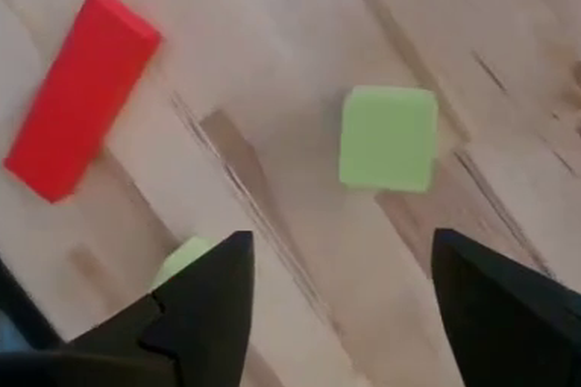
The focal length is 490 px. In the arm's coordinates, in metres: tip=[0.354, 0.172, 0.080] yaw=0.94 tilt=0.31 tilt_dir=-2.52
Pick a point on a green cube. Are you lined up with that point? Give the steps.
Green cube: at (389, 138)
Where the gripper would land: (384, 178)
Offset right in the image ≈ 0.001 m
Offset up in the image ≈ 0.014 m
Image right, in the arm's axes = (cos(yaw), sin(yaw)) = (cos(0.94), sin(0.94)) = (0.590, 0.808)
Image up, in the arm's axes = (-sin(yaw), cos(yaw)) = (-0.808, 0.590)
Move = offset right × image right + offset up × image up = 0.001 × (0.590, 0.808) + 0.014 × (-0.808, 0.590) = (-0.011, 0.009) m
New position = tip + move = (0.354, 0.172) + (-0.011, 0.009) = (0.343, 0.181) m
Distance to move = √((-0.011)² + 0.009²) = 0.014 m
Lined up (within 0.02 m)? 0.014 < 0.02, so yes
